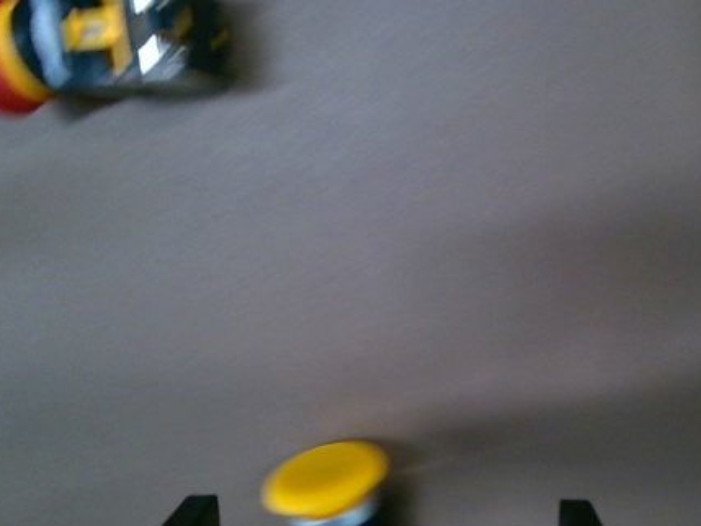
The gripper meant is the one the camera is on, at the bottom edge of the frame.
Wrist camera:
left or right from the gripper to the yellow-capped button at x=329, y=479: left
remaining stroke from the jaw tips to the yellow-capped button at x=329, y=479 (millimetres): 43
